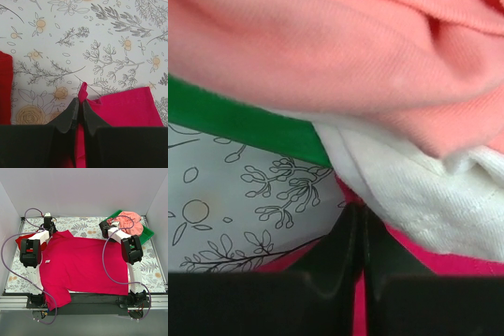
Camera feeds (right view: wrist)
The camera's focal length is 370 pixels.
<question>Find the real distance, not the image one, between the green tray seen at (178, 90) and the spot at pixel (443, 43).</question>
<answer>Approx. 5.4 cm</answer>
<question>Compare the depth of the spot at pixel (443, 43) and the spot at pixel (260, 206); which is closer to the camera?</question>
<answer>The spot at pixel (443, 43)</answer>
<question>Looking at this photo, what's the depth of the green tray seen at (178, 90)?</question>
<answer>Approx. 7.4 cm</answer>
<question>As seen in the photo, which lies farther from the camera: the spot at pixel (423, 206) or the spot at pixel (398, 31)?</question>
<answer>The spot at pixel (423, 206)</answer>
